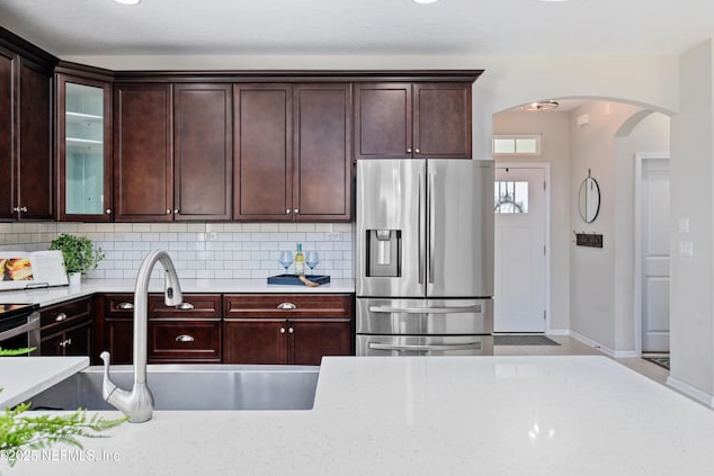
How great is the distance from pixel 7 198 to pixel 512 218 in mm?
4939

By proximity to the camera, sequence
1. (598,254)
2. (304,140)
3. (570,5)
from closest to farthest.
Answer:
(570,5) → (304,140) → (598,254)

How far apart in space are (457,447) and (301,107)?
123 inches

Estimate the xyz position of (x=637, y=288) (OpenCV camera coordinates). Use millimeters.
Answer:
(2733, 493, 5204)

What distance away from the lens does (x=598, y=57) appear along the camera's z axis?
4.06 meters

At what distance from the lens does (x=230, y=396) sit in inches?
61.9

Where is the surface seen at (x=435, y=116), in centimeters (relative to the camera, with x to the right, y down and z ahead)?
(55, -85, 374)

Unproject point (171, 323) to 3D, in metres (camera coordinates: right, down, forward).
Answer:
(-1.21, 0.56, 3.51)

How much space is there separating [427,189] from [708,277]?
2.09 meters

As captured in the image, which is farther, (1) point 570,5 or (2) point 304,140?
(2) point 304,140

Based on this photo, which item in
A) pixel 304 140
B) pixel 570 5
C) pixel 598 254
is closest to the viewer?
pixel 570 5

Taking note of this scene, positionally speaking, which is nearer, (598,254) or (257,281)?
(257,281)

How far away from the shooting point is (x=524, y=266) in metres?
6.20

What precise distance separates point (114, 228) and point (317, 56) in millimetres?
2047

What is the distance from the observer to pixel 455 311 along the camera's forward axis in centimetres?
342

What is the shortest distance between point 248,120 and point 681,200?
3252 millimetres

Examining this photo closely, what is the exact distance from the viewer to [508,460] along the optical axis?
92cm

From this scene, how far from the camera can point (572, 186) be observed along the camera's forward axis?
6.12 meters

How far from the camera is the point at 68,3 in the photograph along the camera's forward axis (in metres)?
3.11

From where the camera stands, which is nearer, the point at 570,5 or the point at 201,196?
the point at 570,5

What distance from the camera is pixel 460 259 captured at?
3432mm

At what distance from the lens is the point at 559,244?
6188 millimetres

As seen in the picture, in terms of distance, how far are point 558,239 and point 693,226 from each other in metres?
2.31
